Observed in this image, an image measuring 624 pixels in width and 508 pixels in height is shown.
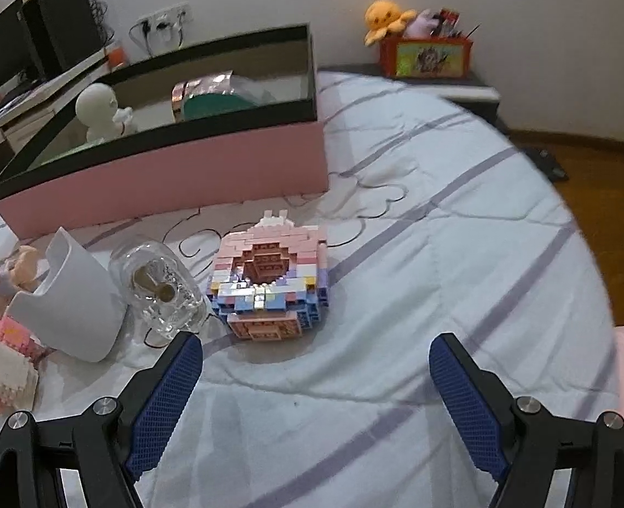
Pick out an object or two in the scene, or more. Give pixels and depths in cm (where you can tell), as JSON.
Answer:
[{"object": "toy bin", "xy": [424, 54], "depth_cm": 95.7}, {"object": "clear glass jar", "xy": [159, 290]}, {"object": "white holder", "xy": [74, 301], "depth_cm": 11.8}, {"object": "pastel brick model", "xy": [271, 279], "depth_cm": 13.3}]

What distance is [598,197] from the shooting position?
108.3 cm

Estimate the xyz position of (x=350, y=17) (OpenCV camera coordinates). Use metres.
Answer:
(0.144, -0.886, 1.036)

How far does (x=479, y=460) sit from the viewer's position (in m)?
0.067

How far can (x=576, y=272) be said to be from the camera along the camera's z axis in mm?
129

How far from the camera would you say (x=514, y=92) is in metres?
1.203

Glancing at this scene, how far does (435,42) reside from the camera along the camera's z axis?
919 millimetres

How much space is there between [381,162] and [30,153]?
308 mm

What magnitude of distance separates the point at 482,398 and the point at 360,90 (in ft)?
0.898

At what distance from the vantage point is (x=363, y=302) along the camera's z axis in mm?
137

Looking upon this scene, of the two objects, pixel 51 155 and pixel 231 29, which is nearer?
pixel 51 155

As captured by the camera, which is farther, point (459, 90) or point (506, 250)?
point (459, 90)

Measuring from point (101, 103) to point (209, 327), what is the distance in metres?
0.240

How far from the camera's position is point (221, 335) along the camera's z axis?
0.136 meters

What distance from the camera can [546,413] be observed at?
0.062m

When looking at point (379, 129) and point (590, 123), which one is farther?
point (590, 123)

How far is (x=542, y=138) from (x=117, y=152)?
1.815m

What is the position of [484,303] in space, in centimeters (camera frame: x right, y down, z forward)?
(7.2, 2.1, 12.8)
